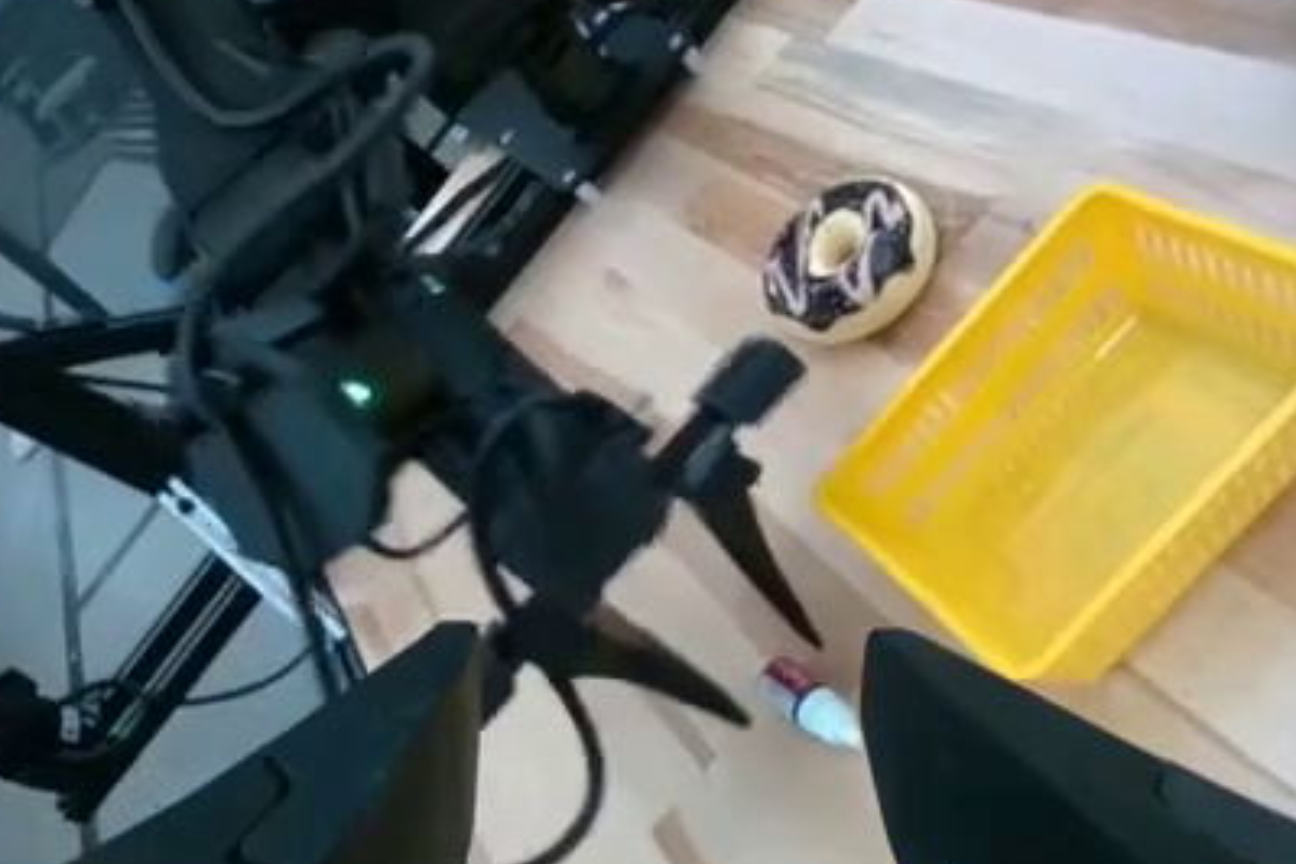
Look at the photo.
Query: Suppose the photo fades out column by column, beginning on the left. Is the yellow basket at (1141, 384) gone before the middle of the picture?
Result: no
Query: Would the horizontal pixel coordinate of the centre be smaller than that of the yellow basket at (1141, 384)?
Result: yes
